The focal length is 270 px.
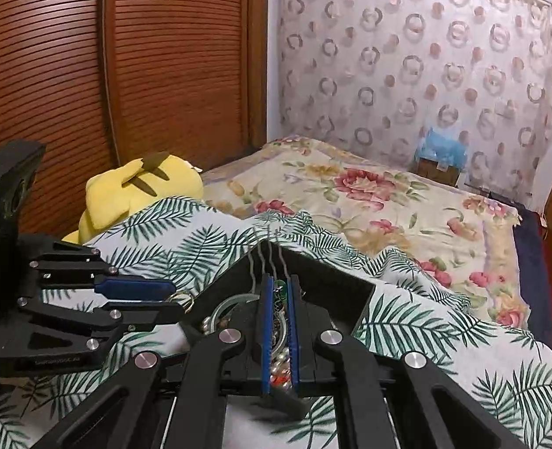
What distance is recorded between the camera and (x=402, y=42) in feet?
4.647

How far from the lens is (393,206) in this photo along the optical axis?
98.5 centimetres

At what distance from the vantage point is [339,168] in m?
1.244

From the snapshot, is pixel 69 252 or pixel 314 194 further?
pixel 314 194

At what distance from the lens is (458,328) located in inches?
9.18

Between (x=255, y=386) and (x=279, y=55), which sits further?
(x=279, y=55)

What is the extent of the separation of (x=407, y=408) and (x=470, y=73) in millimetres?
2052

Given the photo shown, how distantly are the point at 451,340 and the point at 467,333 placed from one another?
0.024m

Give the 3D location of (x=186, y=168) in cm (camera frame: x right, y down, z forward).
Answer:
(-26.2, -16.2, 74.7)

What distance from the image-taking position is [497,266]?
676mm

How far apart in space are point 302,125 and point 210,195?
1550mm

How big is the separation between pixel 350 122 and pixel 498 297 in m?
1.713

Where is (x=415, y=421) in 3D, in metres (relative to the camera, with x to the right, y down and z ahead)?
(0.035, 0.051, 0.048)

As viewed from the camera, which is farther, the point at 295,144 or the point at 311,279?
the point at 295,144

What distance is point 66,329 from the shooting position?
10.4 cm

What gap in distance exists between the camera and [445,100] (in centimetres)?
147.1

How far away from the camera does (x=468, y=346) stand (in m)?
0.213

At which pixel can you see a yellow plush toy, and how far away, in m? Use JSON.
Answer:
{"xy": [137, 189], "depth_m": 0.658}
